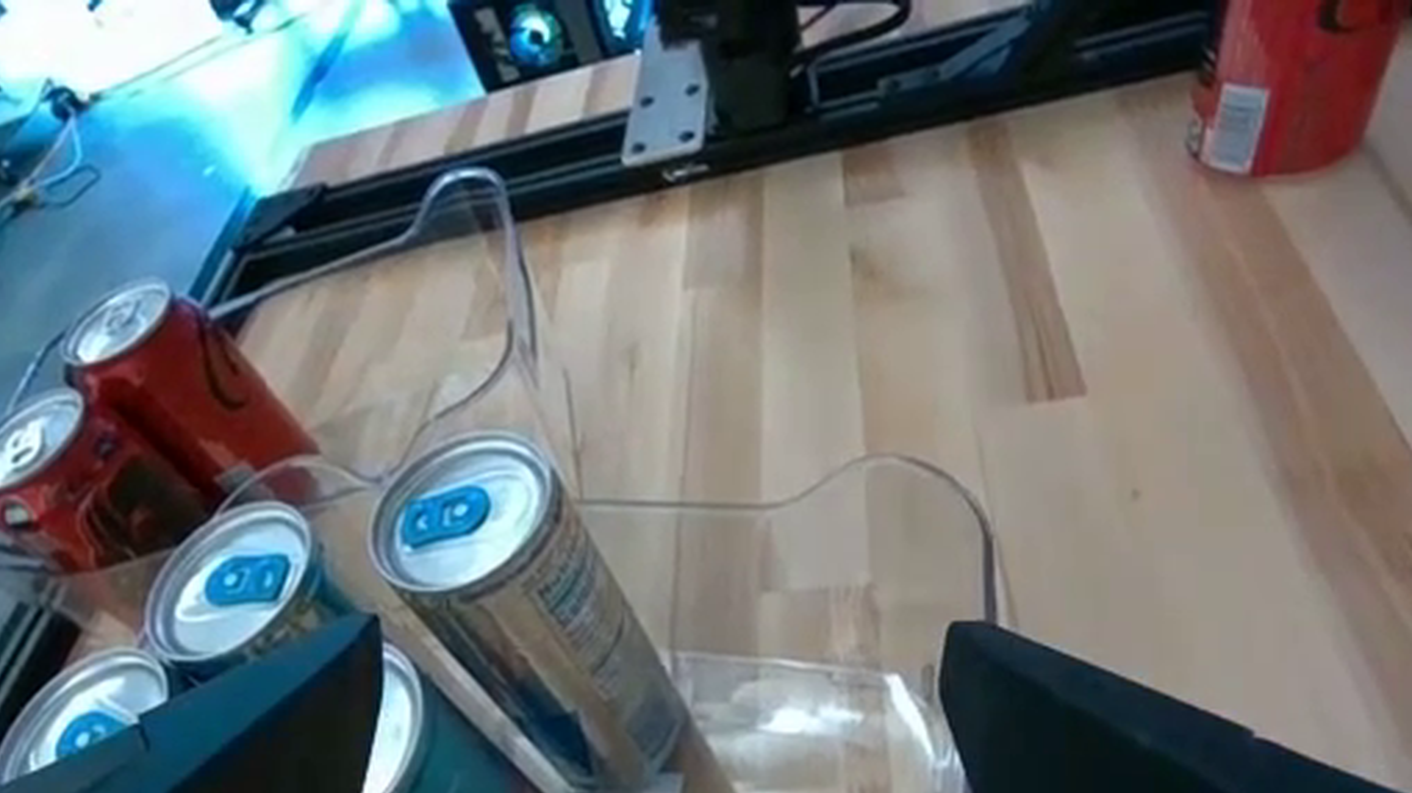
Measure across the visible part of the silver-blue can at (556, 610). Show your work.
Actual size ~ 4.8 cm
Edge pixels: (460, 662), (614, 579)
Size in pixels = sqrt((614 - 460)**2 + (662 - 579)**2) = 175 px
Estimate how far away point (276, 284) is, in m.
0.636
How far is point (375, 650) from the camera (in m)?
0.104
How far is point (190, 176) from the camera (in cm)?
314.9
